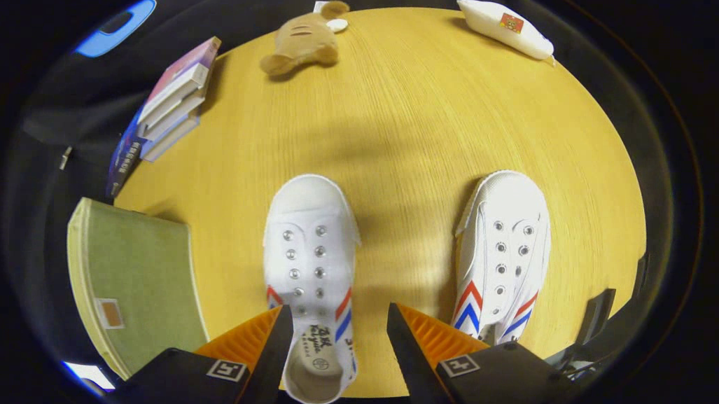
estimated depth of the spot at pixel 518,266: 152 millimetres.
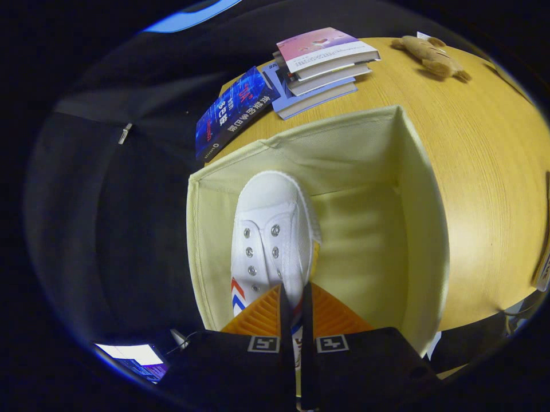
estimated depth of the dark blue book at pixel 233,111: 363 millimetres.
